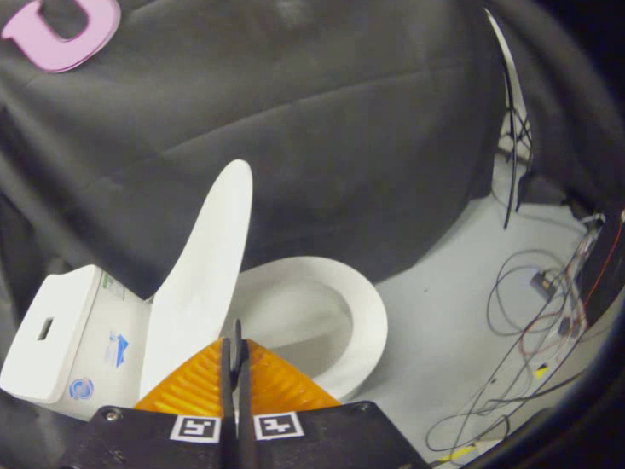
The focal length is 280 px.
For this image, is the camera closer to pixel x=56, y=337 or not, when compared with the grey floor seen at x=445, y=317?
yes
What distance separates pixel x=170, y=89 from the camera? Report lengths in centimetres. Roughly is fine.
40 cm
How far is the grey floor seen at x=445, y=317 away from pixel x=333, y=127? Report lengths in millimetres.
563 mm
